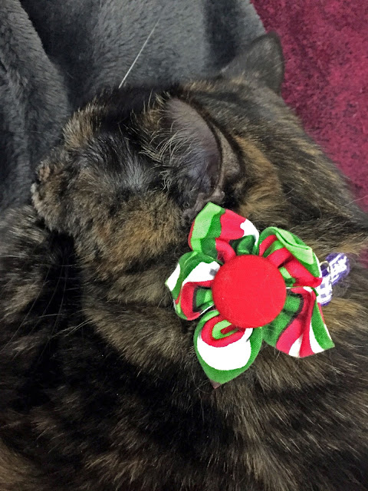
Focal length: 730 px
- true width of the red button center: 1.1 in
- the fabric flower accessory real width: 2.6 in
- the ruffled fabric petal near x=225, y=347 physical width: 1.0 in
